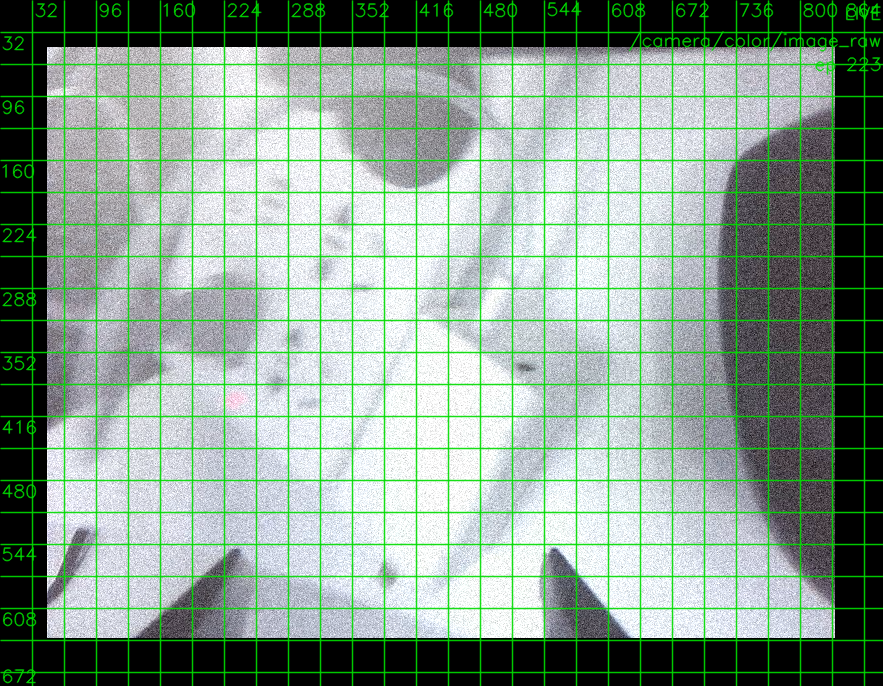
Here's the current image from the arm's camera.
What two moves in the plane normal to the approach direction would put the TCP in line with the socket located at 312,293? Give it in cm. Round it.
3 left, 0 up
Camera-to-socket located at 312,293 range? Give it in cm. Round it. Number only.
17
